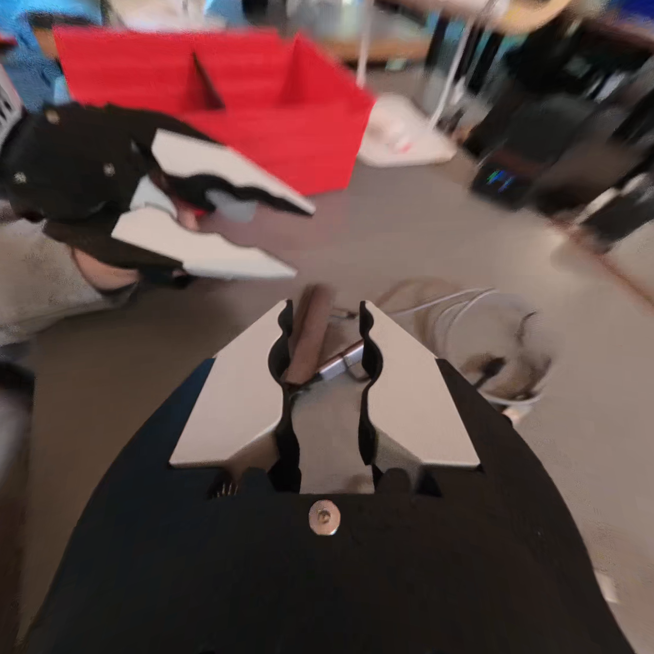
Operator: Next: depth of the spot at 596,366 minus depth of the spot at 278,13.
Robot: -33.4 cm
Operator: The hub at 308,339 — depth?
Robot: 24.0 cm
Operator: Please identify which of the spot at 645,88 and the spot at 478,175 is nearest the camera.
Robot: the spot at 478,175
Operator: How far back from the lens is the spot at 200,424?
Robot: 7.2 cm
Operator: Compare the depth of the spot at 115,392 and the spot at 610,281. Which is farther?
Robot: the spot at 610,281
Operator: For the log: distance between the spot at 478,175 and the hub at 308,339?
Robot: 34.3 cm
